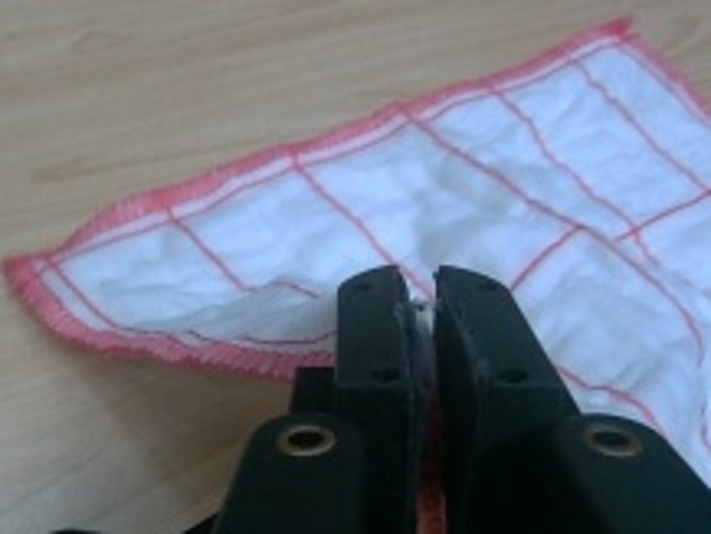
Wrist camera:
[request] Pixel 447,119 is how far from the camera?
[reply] I'd estimate 26.7 cm.
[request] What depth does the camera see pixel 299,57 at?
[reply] I'd estimate 27.4 cm.
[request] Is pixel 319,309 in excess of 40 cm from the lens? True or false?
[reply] false
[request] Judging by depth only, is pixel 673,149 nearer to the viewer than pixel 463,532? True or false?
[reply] false
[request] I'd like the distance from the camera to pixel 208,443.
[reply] Estimated at 17.3 cm.
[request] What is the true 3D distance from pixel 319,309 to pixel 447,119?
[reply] roughly 10.5 cm
